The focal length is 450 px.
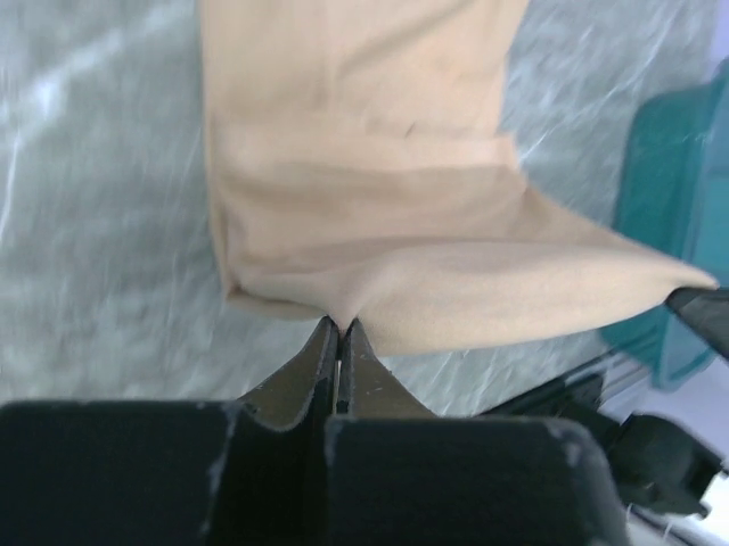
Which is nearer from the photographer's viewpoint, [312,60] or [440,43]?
[312,60]

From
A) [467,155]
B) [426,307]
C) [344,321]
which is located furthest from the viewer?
[467,155]

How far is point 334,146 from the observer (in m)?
0.260

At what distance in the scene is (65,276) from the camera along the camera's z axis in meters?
0.205

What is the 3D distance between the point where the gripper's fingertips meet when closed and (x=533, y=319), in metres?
0.092

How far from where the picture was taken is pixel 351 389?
0.086 meters

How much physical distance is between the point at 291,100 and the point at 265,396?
20.3cm

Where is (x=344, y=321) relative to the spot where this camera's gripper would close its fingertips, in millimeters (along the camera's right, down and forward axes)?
(0, -4, -12)

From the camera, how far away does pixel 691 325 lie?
242 mm

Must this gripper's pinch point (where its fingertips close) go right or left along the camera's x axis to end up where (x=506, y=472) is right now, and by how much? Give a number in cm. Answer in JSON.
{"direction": "right", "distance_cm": 1.6}

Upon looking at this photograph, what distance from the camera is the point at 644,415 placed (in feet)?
1.468

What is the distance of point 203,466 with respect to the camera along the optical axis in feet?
0.105

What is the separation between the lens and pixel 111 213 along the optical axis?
210 millimetres

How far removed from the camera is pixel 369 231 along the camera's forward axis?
0.279m

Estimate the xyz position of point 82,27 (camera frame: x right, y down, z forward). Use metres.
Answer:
(-0.120, -0.106, 0.188)

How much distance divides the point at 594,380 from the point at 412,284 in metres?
0.499

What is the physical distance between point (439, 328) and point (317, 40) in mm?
180

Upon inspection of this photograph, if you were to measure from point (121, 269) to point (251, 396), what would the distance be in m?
0.169

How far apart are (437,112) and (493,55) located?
0.069 meters

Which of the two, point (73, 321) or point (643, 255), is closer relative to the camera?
point (73, 321)

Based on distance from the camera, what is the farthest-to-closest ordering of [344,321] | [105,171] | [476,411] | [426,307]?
[476,411] → [105,171] → [426,307] → [344,321]

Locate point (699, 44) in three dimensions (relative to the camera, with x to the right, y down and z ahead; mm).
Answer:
(412, -283, 540)

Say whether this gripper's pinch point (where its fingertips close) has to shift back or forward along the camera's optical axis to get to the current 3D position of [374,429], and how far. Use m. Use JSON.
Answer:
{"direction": "back", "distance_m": 0.116}

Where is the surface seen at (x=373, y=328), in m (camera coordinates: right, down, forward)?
(0.003, 0.017, 0.149)

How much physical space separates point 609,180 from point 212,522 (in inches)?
21.49

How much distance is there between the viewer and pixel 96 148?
0.201 m

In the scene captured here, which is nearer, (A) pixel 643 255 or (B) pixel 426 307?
(B) pixel 426 307
